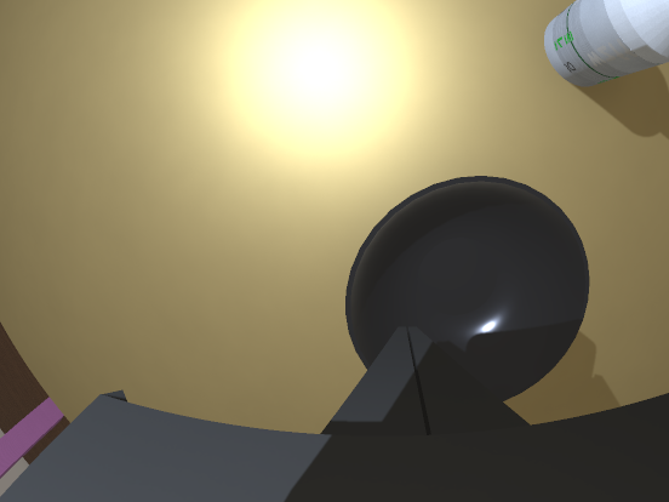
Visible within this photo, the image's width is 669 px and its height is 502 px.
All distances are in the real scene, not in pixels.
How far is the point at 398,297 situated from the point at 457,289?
4.4 centimetres

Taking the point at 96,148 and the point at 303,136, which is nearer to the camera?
the point at 303,136

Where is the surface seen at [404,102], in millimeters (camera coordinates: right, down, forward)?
(45, -99, 216)

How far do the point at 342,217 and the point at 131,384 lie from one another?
0.294 m

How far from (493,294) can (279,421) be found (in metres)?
0.220

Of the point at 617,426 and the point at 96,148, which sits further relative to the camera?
the point at 96,148

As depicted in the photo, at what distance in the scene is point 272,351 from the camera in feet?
0.911

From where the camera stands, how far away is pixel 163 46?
23.0 centimetres

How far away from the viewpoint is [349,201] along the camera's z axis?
0.782 ft

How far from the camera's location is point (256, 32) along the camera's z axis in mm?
218

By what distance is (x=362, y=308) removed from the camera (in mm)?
214

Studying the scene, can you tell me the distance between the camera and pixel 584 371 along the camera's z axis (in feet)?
0.798

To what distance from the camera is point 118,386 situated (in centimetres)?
32.6

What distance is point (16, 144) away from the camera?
0.278 metres

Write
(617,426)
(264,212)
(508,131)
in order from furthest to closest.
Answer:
(264,212)
(508,131)
(617,426)

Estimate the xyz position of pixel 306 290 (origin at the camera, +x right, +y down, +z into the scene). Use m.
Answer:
(-0.021, 0.029, 0.259)

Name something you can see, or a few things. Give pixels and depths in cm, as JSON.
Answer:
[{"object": "bowl", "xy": [474, 280], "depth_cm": 23.5}, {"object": "bottle", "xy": [635, 20], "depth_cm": 9.4}]

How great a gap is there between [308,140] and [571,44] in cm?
18.8
